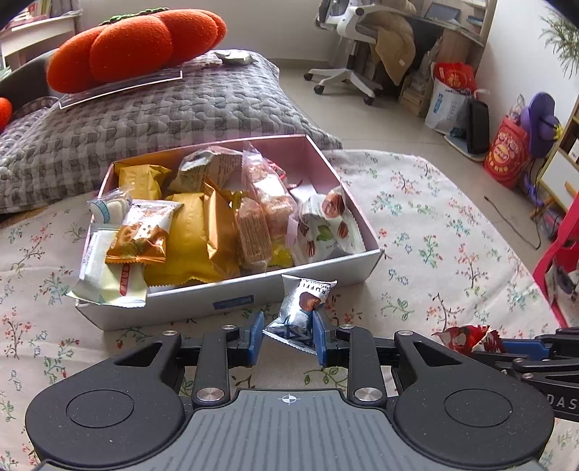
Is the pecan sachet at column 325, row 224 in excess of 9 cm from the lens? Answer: Yes.
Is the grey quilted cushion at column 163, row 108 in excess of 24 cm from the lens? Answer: Yes.
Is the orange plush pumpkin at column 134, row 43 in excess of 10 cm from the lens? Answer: Yes.
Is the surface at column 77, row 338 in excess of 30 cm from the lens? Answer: No.
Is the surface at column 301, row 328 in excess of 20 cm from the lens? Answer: No.
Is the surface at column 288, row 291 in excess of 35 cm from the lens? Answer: No.
